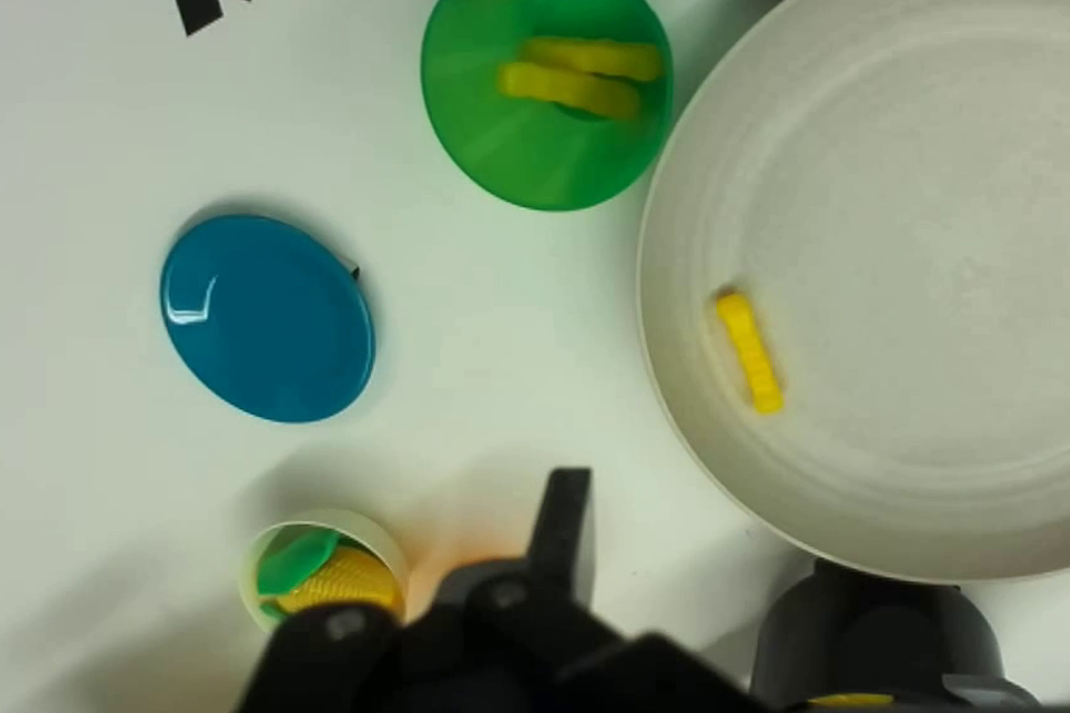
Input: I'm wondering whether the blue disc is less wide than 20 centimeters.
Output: yes
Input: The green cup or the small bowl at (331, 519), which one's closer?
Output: the green cup
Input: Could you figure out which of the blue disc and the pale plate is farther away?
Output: the blue disc
